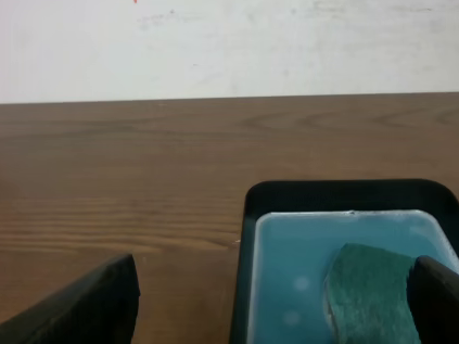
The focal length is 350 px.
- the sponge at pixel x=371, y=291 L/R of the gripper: Right.
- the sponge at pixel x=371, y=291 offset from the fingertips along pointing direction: 10.8 cm.
